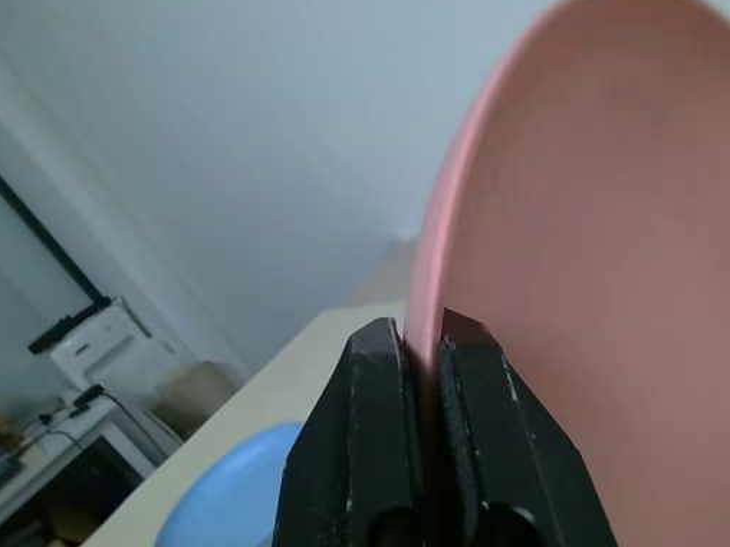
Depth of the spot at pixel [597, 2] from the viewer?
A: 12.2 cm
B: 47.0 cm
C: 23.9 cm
A
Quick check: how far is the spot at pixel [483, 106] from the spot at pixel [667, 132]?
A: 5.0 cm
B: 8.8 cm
B
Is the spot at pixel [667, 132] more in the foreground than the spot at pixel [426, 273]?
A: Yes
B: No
B
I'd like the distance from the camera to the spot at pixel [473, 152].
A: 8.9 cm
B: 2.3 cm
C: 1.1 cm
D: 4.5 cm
A
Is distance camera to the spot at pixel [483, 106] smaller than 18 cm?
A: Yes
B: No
A
